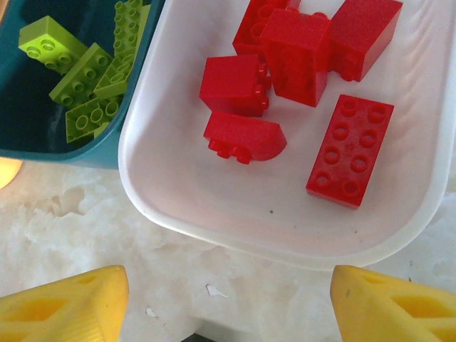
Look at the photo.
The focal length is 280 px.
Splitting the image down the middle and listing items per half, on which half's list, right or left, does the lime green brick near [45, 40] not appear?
Right
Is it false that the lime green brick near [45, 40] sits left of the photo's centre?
No
